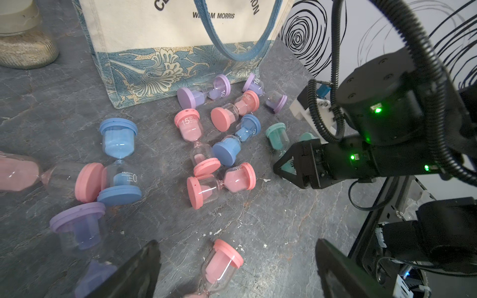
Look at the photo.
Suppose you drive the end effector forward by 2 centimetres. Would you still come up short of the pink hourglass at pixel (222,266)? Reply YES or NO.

YES

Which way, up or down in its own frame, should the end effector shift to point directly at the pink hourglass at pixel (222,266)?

down

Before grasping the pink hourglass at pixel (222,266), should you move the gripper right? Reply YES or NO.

NO

